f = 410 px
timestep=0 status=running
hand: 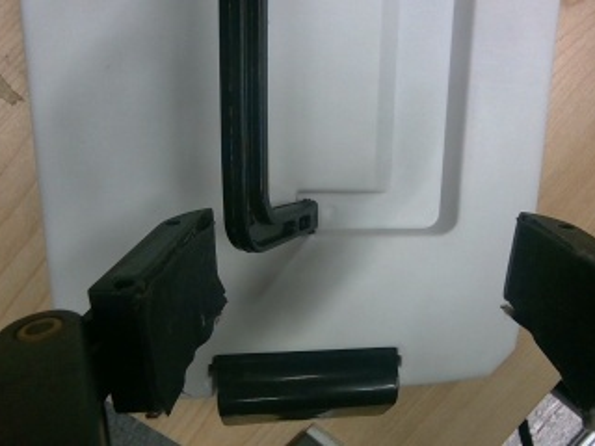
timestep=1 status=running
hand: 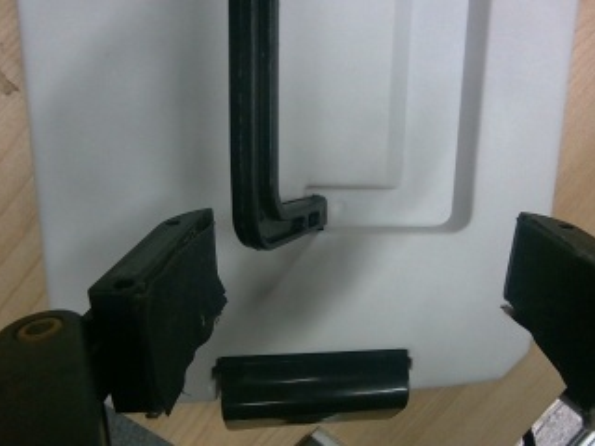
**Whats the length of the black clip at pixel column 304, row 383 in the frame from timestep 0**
68 millimetres

